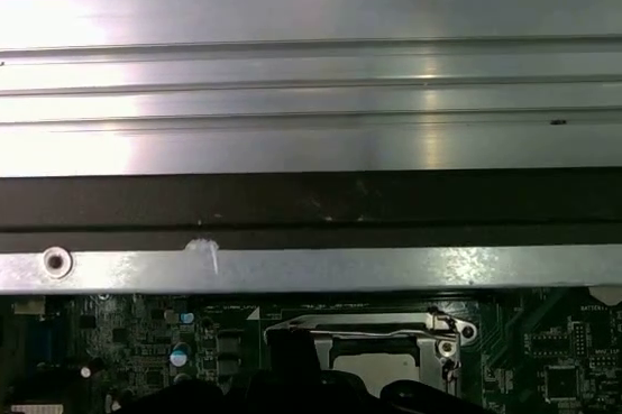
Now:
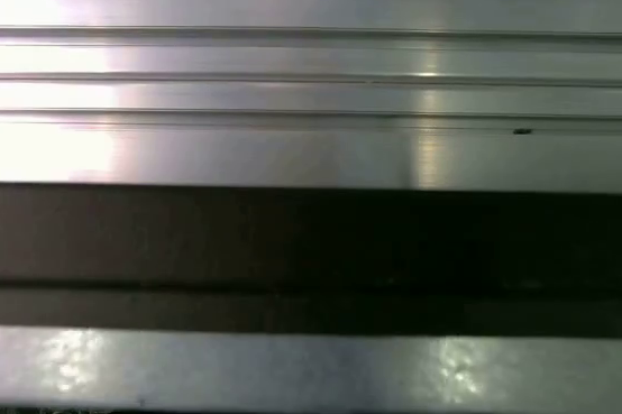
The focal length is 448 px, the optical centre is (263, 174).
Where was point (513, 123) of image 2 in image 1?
[546, 115]
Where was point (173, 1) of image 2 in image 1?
[248, 19]
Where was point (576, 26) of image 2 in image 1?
[599, 28]
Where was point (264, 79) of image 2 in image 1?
[330, 84]
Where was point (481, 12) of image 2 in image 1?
[516, 20]
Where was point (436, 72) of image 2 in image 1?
[478, 73]
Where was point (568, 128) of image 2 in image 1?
[594, 117]
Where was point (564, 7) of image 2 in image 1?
[588, 12]
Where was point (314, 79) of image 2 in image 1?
[374, 83]
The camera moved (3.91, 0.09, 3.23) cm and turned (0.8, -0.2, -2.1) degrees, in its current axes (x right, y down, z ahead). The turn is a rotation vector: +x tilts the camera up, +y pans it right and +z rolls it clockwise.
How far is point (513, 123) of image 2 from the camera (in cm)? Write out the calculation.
Same point in image 1: (546, 115)
Lens distortion: small
With the camera's turn undone = (546, 115) rotated by (-0.8, 0.2, 2.1) degrees = (550, 132)
Shift in x = 550 - 513 = 37 px
Pixels from centre = 550 - 263 = 287 px
Depth = (focal length * move right - pixels from centre * move ahead) / shift = (448 * 3.91 - 287 * 3.23) / 37 = (1751.68 - 927.01) / 37 = 824.67 / 37 = 22.3 cm
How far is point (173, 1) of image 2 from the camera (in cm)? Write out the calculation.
Same point in image 1: (248, 19)
Lens distortion: small
With the camera's turn undone = (248, 19) rotated by (-0.8, 0.2, 2.1) degrees = (255, 26)
Shift in x = 255 - 173 = 82 px
Pixels from centre = 255 - 263 = -8 px
Depth = (focal length * move right - pixels from centre * move ahead) / shift = (448 * 3.91 - (-8) * 3.23) / 82 = (1751.68 - (-25.84)) / 82 = 1777.52 / 82 = 21.7 cm
